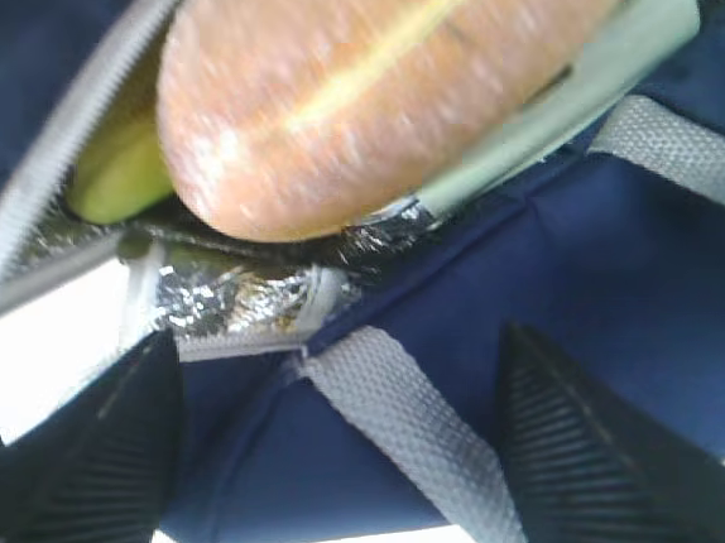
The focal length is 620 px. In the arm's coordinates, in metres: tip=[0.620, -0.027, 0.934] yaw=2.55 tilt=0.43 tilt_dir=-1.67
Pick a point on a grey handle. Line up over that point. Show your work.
Grey handle: pixel (403, 431)
Where the gripper would land: (338, 371)
Error right in the image ≈ 0.014 m
Error up in the image ≈ -0.008 m
Image right, in the arm's axes = (cos(yaw), sin(yaw)) = (cos(2.55), sin(2.55)) = (-0.830, 0.558)
Image up, in the arm's axes = (-sin(yaw), cos(yaw)) = (-0.558, -0.830)
Move = error right × image right + error up × image up = 0.014 × (-0.830, 0.558) + (-0.008) × (-0.558, -0.830) = (-0.007, 0.014) m
Goal = tip + move = (0.620, -0.027) + (-0.007, 0.014) = (0.613, -0.013) m
Length of the move = √((-0.007)² + 0.014²) = 0.016 m
Lined up to begin with (within 0.02 m)? 0.016 < 0.02, so yes
